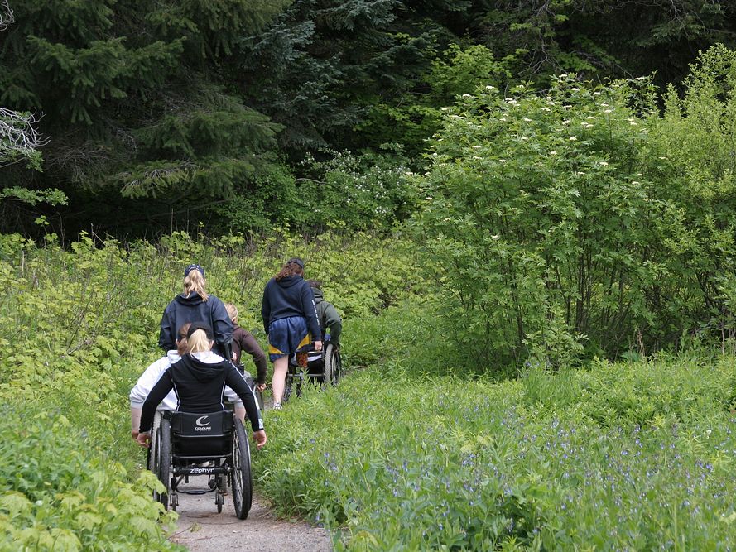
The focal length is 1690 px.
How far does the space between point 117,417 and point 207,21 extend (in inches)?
822

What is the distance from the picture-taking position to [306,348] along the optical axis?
1898cm

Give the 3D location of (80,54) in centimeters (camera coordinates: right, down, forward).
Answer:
(-532, -411, 3127)

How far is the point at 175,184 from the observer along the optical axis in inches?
1360

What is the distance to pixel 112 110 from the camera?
122 ft

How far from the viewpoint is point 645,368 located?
1628 cm

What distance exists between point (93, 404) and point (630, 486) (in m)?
8.09

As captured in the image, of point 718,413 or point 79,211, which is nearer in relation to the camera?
point 718,413

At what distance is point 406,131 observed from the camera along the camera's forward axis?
169ft

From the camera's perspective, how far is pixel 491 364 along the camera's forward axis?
68.8 ft

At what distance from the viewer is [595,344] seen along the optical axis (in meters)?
21.1

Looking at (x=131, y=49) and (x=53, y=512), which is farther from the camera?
(x=131, y=49)

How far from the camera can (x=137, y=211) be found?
41.1 meters

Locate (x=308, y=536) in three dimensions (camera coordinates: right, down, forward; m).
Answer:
(-0.38, 1.68, 10.90)

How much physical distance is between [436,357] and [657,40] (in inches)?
1182

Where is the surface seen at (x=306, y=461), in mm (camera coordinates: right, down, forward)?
(-441, 1336, 12178)

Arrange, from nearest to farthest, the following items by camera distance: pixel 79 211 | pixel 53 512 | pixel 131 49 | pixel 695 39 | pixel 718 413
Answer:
pixel 53 512 < pixel 718 413 < pixel 131 49 < pixel 79 211 < pixel 695 39

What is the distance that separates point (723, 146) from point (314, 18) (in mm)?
28062

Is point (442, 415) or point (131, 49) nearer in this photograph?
point (442, 415)

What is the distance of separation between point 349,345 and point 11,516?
19498mm

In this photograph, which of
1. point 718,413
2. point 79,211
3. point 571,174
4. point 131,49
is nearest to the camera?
point 718,413

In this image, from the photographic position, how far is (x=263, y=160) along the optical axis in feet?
124

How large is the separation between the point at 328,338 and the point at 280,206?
915 inches
